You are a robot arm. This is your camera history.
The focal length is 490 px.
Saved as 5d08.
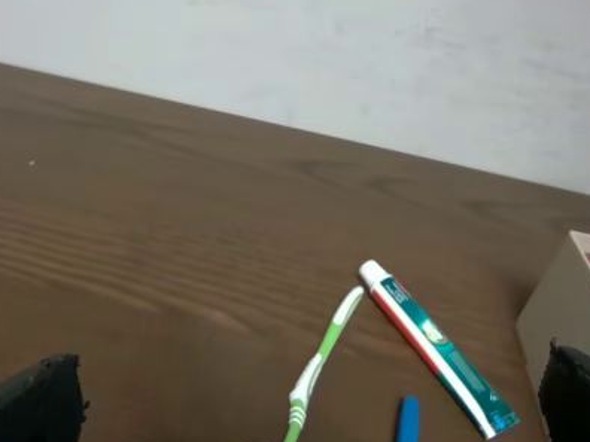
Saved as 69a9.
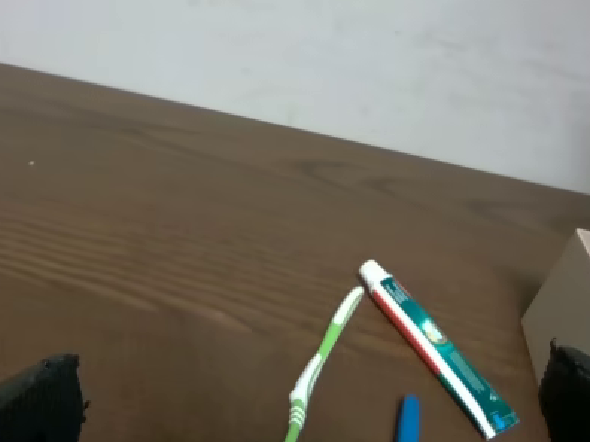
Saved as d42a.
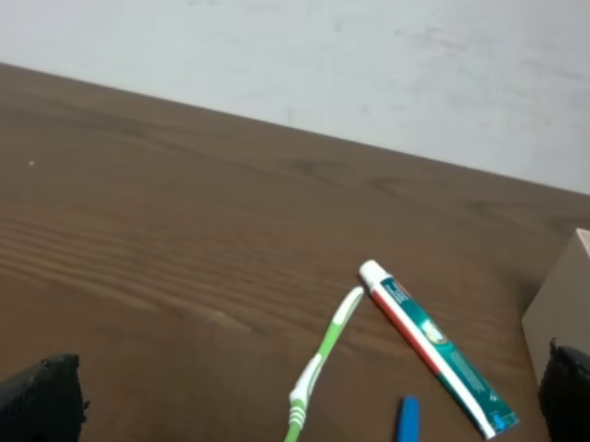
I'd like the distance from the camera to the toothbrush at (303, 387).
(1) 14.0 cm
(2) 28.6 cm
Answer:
2
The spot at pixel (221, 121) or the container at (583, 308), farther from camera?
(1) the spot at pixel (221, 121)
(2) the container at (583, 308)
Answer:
1
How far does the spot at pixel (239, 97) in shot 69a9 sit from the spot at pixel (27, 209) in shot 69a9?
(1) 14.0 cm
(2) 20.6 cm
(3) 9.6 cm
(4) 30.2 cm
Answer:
4
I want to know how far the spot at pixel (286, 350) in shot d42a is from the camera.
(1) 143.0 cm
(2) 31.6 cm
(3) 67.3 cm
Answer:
2
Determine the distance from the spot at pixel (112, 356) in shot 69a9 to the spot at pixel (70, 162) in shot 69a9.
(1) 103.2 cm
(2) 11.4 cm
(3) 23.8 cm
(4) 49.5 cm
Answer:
3
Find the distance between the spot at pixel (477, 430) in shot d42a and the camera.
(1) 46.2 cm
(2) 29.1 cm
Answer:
2
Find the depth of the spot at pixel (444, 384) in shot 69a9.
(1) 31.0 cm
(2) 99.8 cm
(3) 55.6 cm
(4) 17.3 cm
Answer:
1
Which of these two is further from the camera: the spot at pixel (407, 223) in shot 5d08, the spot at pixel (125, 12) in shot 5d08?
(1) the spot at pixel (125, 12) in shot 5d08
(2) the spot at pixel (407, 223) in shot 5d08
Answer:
1
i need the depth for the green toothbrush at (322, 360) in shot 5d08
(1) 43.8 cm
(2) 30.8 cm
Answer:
2
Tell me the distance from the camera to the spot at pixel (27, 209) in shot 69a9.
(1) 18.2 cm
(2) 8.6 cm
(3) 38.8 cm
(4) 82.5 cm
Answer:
3
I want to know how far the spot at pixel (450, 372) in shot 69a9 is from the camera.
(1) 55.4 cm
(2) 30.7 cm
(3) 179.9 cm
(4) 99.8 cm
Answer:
2
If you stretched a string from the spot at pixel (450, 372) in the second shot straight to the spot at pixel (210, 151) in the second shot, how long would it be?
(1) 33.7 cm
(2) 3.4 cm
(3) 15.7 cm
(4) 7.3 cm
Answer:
1
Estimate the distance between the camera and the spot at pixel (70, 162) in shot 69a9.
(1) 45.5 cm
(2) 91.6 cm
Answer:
1
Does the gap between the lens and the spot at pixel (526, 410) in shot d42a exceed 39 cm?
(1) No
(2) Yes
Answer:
1
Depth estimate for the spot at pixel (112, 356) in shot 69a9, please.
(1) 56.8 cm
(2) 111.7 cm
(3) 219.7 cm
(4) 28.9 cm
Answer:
4
